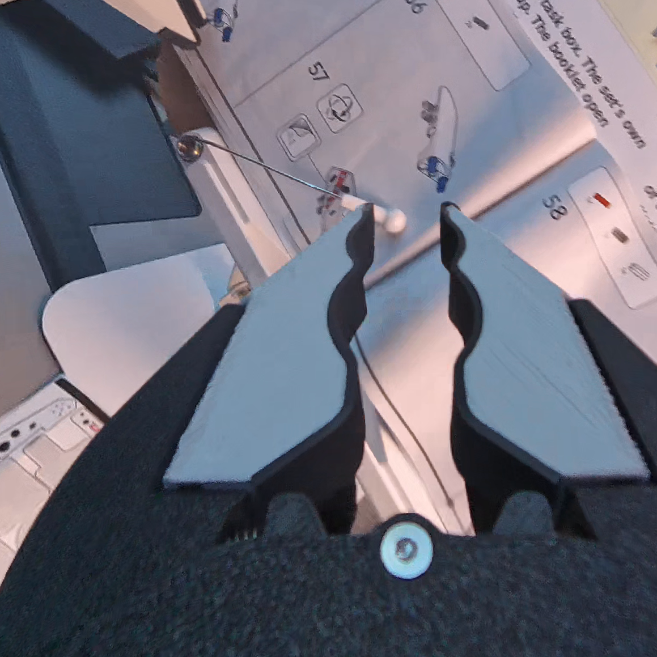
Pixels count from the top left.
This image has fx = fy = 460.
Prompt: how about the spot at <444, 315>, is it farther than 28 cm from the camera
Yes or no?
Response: No.

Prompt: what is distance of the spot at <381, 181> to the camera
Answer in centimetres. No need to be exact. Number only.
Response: 18

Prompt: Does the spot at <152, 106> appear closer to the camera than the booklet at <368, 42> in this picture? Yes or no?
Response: No.

